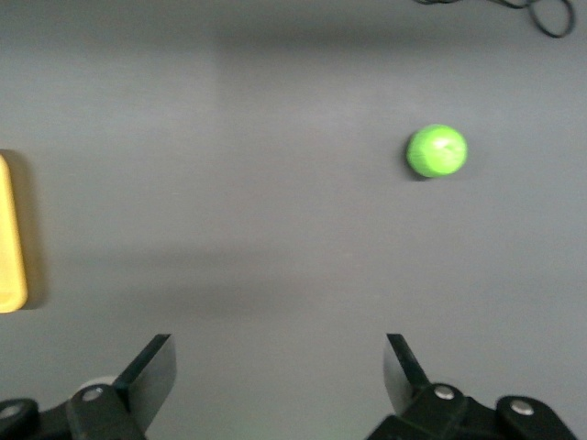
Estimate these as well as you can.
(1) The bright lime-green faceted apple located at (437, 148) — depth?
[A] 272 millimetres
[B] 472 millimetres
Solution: [B]
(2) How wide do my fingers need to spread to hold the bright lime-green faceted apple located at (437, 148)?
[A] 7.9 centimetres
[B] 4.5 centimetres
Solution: [A]
